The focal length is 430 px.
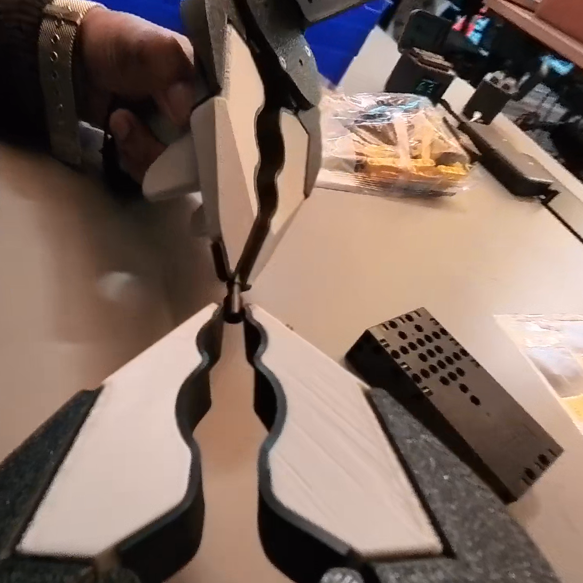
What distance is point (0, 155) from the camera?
0.252 metres

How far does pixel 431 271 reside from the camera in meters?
0.362

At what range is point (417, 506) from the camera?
69mm

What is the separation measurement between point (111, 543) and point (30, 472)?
2.2 cm

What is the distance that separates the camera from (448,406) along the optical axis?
0.219 meters

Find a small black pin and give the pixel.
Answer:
(233,299)

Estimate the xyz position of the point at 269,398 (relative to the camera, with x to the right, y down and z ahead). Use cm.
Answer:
(-0.6, 2.6, 9.9)

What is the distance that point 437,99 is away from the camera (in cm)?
66.6

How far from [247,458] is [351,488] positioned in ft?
0.390

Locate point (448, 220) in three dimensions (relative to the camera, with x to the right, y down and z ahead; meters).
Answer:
(0.144, -0.061, 0.444)

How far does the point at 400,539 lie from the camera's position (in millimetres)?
63

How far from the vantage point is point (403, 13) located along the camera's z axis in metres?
3.392

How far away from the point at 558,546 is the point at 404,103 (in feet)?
1.312

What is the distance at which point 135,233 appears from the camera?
0.828 ft
